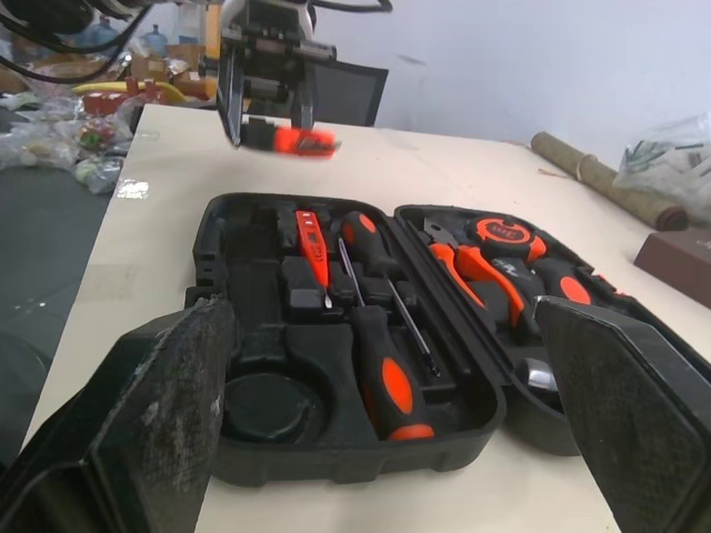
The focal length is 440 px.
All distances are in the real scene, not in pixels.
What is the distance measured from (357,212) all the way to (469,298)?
0.397 ft

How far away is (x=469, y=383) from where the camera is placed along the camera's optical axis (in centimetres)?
21.9

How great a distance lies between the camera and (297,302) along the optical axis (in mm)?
248

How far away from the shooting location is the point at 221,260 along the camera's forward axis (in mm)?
267

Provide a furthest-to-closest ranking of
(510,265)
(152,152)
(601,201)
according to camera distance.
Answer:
(601,201)
(152,152)
(510,265)

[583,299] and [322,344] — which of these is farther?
[583,299]

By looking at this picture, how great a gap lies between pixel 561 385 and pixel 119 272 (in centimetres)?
27.7

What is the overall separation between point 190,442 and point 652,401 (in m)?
0.071

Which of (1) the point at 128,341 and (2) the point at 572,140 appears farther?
(2) the point at 572,140

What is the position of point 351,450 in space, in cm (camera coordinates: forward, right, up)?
(16.6, -0.1, -7.0)

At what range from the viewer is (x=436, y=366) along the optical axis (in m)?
0.222

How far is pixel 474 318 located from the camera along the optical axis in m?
0.251

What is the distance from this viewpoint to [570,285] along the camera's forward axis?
0.302m

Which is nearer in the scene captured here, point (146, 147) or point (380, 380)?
point (380, 380)

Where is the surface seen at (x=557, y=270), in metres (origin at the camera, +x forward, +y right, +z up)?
(0.323, 0.151, -0.003)

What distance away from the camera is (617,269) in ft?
1.411

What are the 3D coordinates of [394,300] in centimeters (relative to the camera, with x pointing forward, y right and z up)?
(26.8, 2.5, -2.1)

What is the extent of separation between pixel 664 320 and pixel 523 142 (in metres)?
0.658

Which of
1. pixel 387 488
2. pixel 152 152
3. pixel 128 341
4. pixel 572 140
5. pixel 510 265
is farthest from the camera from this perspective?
pixel 572 140

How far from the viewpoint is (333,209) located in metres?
0.369

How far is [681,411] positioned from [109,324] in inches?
10.19

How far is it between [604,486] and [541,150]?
0.825m

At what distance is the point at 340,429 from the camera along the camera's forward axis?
178 mm
